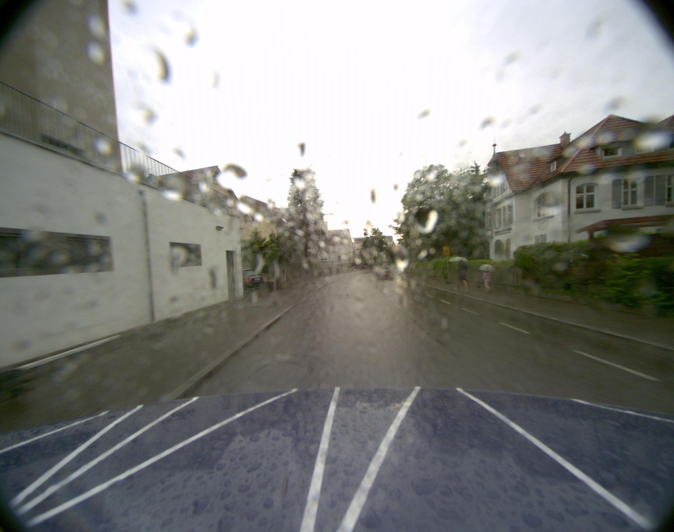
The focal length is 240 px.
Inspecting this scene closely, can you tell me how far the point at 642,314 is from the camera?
594cm

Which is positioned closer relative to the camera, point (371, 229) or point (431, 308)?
point (431, 308)

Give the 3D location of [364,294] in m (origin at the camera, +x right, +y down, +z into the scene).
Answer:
(1.48, 1.48, 13.28)

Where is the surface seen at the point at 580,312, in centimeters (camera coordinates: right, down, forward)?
(741, 134, 725)

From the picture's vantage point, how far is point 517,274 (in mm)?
10342

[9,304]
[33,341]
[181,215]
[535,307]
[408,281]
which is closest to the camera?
[9,304]

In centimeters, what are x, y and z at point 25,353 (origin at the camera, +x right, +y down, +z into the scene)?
(-486, 131, 368)

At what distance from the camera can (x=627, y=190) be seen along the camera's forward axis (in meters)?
16.5

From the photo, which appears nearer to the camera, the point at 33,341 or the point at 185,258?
the point at 33,341

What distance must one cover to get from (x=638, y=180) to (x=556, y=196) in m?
4.44

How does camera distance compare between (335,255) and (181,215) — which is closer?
(181,215)

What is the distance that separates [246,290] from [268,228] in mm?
23926

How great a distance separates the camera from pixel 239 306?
9.29m

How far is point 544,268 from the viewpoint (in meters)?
8.75

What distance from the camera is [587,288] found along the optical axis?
896 centimetres

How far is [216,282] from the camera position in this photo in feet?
29.7

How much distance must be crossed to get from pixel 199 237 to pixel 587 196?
29895 millimetres

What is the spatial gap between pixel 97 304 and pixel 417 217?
33.5 m

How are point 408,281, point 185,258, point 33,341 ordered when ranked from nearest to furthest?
1. point 33,341
2. point 185,258
3. point 408,281

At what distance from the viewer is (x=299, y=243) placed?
3442 centimetres

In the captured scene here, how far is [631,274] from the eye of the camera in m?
6.01

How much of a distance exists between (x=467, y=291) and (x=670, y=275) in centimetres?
676

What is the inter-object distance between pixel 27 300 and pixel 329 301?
28.5ft
